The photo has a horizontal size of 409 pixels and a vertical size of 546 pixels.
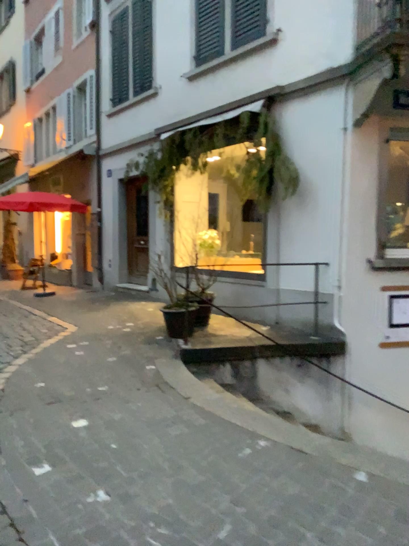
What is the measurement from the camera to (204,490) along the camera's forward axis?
7.59 feet

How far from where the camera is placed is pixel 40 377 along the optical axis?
4.22 meters

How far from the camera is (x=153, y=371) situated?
444 centimetres

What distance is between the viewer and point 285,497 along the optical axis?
7.36ft

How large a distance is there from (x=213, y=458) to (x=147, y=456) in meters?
0.40

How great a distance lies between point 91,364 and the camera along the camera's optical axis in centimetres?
462

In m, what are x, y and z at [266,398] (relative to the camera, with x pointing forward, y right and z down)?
(4.22, 0.59, 1.25)

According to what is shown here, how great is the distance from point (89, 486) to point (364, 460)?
1.57 m

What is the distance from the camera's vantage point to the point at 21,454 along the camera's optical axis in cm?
277

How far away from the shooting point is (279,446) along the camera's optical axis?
2807mm

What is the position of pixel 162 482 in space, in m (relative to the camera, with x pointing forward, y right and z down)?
(2.40, -0.22, 1.15)

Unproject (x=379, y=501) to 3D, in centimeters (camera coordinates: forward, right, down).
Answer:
(220, 87, 115)

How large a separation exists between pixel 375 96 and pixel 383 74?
8.0 inches

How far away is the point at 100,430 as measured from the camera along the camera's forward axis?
3.05 m

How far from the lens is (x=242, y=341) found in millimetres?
4902
